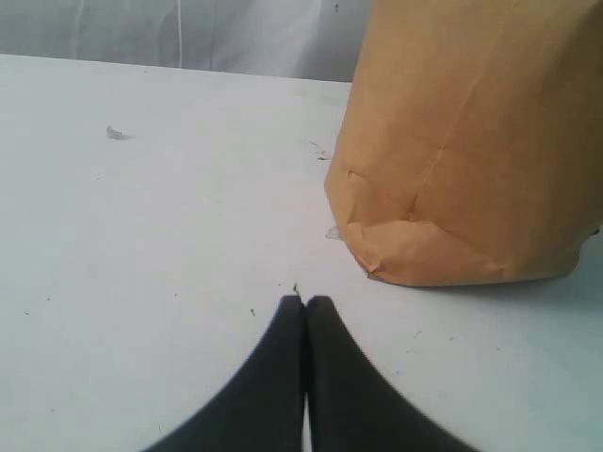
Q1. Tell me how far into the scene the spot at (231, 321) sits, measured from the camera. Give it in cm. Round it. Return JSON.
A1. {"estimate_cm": 32}

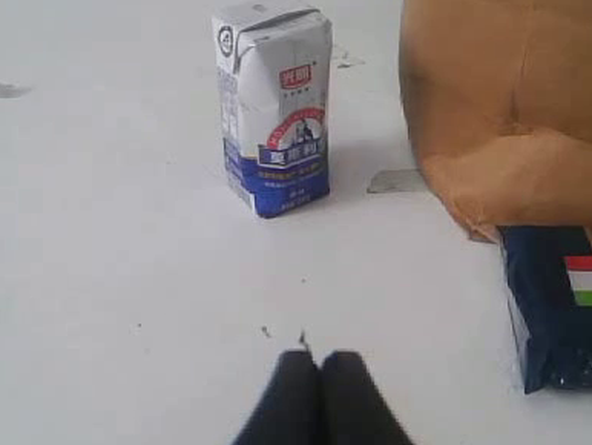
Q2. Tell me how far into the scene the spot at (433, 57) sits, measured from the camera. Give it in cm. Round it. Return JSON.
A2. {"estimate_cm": 36}

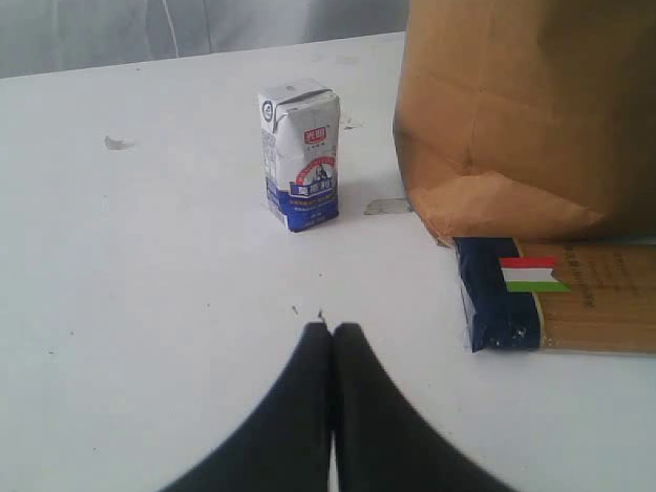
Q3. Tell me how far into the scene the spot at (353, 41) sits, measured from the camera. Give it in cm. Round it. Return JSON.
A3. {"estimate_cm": 72}

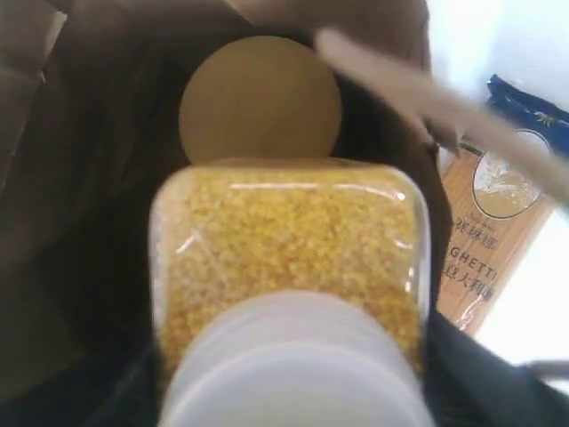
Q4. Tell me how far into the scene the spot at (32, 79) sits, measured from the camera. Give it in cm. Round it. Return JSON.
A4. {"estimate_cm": 19}

